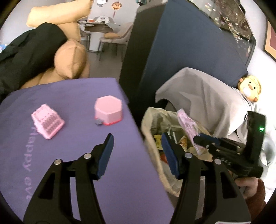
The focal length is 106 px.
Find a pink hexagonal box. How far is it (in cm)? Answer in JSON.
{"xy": [108, 110], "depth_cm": 21.5}
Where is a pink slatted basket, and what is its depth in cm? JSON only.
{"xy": [47, 120], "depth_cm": 15.2}
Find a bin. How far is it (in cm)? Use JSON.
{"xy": [146, 124], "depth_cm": 26.6}
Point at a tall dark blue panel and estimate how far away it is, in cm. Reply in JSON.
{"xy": [181, 43], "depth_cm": 31.5}
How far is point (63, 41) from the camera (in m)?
0.411
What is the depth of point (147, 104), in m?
0.511
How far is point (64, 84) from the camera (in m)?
0.295
